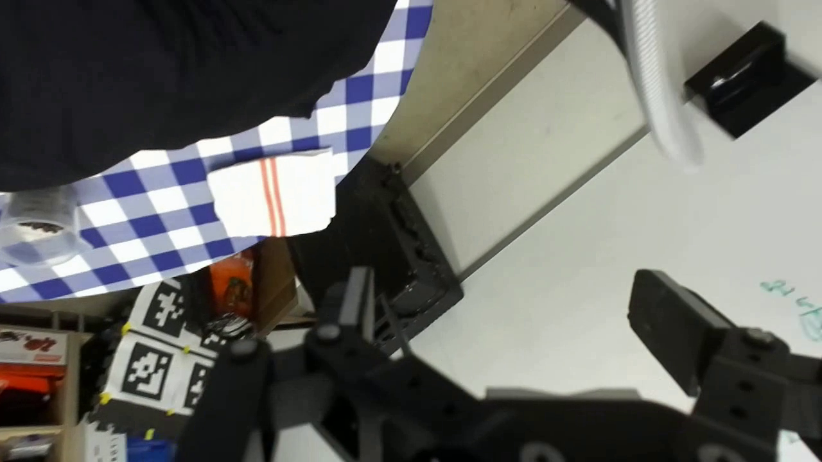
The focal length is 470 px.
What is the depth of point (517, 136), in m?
1.514
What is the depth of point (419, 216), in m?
1.674
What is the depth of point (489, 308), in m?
1.421
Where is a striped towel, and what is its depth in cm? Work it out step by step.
Location: (272, 193)
Edge pixels: (215, 207), (334, 187)
Size in the image = √((334 − 215)² + (207 − 187)²) = 121 px
Physical size ≈ 17.8 cm
Distance from the camera = focal length × physical size / size in the image = 470 × 17.8 / 121 = 69.1 cm
